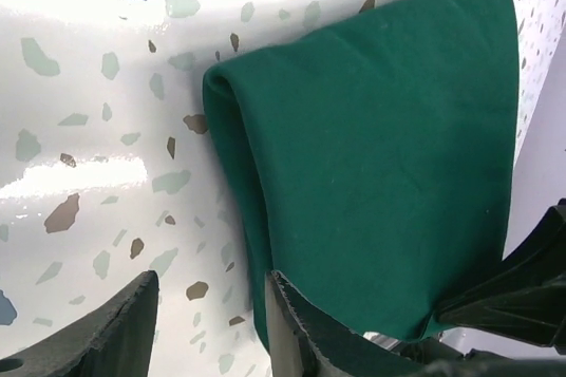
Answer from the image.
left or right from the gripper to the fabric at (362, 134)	Right
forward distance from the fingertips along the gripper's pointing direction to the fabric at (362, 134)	12.9 cm
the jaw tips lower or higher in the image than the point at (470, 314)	Higher
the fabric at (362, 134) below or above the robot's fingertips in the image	Above
